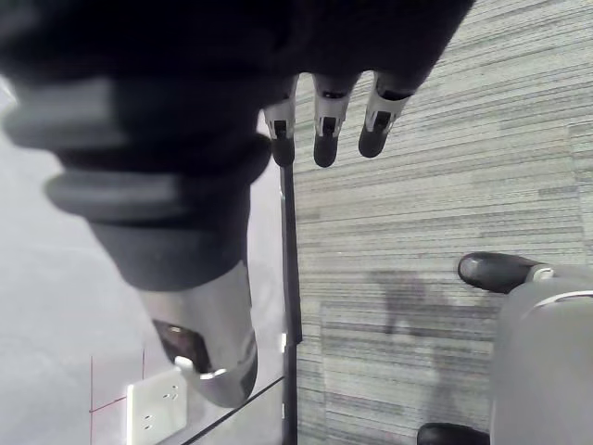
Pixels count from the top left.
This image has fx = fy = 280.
Query: Work out which of the point at (410,57) and the point at (309,407) is closer to the camera.
Result: The point at (410,57)
Query: Work out which of the point at (347,307) and the point at (25,374) is closer to the camera.
Result: The point at (25,374)
Query: Depth to the point at (504,219), please. Give it in centimeters.
Result: 56.3 centimetres
Query: From the camera, how far is the point at (466,28), in centimeters?
Result: 62.9 centimetres
